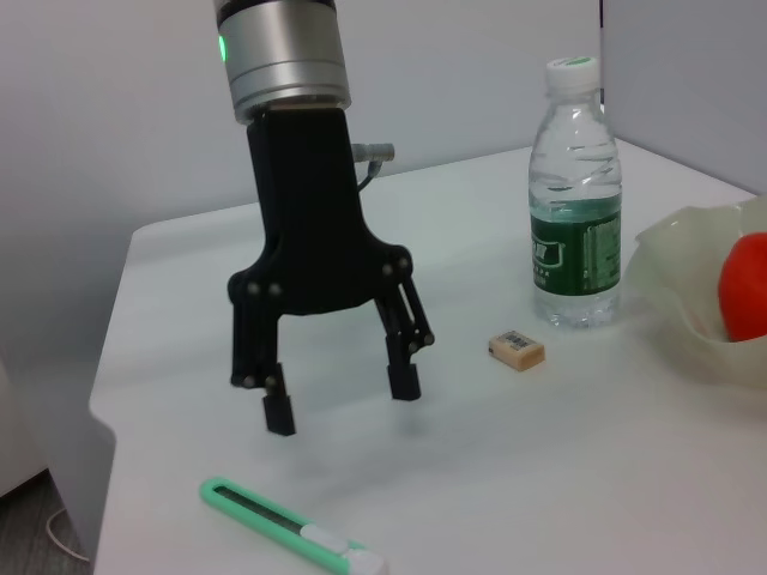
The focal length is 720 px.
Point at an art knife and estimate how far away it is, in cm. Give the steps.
Location: (289, 519)
Edges: (285, 547), (300, 516)
Apparent size = √((300 − 285)² + (547 − 516)²) = 34 px
Physical size ≈ 1.7 cm
Depth = focal length × physical size / apparent size = 720 × 1.7 / 34 = 36.0 cm
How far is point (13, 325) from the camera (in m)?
0.895
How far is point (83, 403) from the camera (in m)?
0.955
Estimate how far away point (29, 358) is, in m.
0.917
